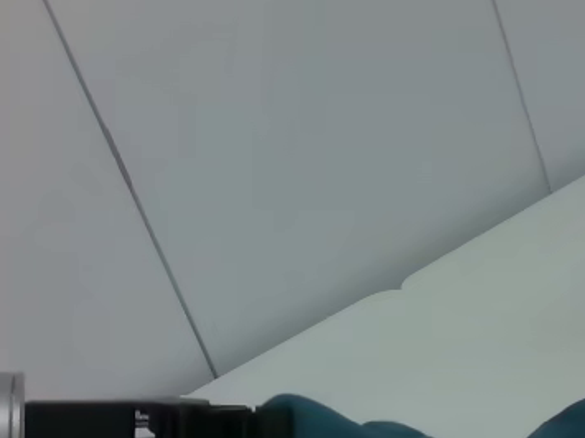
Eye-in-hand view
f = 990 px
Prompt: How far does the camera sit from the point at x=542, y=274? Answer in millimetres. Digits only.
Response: 782

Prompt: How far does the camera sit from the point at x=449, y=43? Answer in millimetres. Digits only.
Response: 935

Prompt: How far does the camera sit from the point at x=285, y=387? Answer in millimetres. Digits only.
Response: 766

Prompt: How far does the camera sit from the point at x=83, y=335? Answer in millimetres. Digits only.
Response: 826

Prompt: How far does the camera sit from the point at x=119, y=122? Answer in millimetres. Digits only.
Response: 825

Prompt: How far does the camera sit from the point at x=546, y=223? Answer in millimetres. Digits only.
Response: 894

